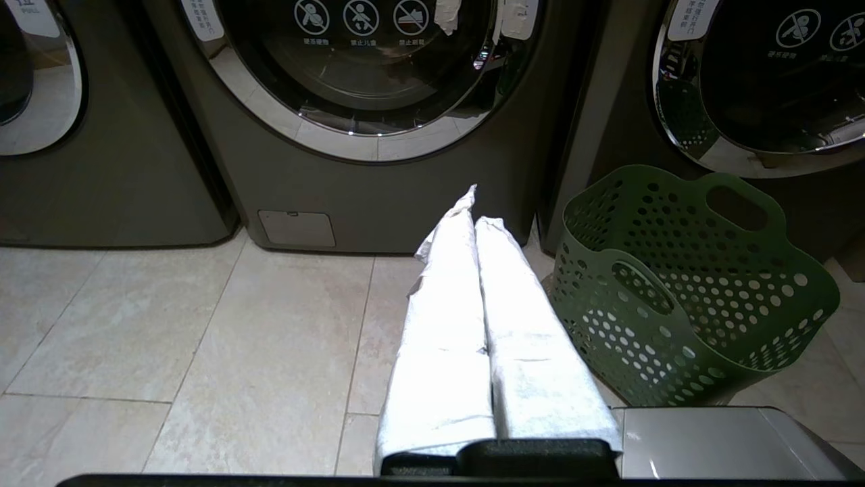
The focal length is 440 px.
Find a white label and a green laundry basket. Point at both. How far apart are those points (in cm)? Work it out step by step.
White label: at (695, 19), depth: about 62.7 cm
Green laundry basket: at (695, 303), depth: about 87.3 cm
Gap across the image: about 46.1 cm
Depth gap = 87.3 - 62.7 = 24.6 cm
Total distance = sqrt(gap across the image^2 + depth gap^2) = sqrt(46.1^2 + 24.6^2) = 52.3 cm
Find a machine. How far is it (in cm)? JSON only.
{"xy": [112, 184], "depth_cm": 94.0}
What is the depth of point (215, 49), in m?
0.695
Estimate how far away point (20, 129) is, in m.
0.826
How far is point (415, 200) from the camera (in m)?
0.946
